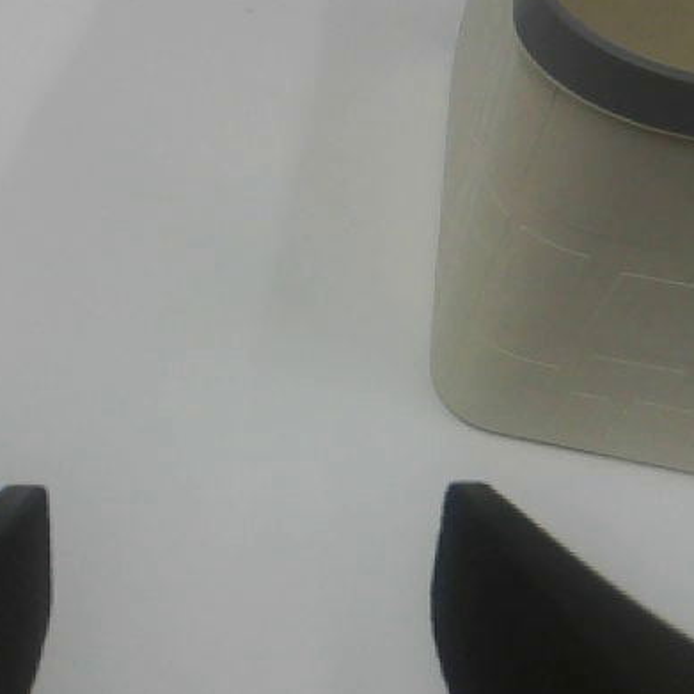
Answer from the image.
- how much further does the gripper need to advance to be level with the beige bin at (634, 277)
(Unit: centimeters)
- 18.4 centimeters
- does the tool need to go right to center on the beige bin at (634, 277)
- yes
